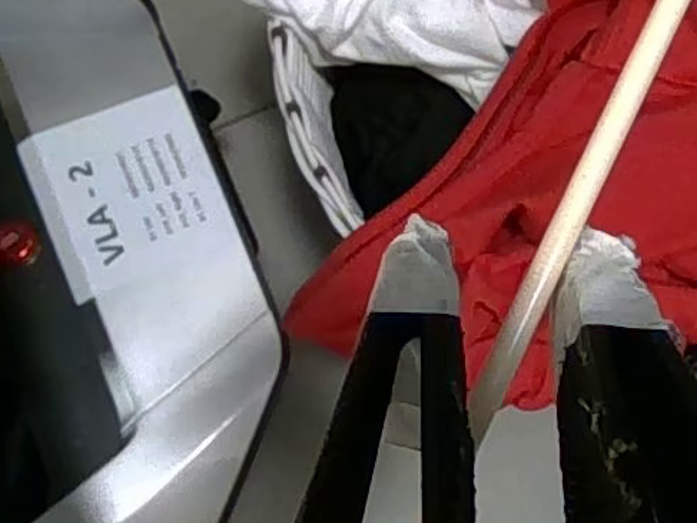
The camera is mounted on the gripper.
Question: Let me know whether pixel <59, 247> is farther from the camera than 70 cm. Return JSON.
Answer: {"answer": false}

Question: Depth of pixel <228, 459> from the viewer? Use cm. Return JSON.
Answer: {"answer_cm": 52.5}

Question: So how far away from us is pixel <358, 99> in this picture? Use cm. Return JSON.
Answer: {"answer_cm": 53.5}

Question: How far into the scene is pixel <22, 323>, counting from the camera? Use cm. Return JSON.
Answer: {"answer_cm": 54.1}

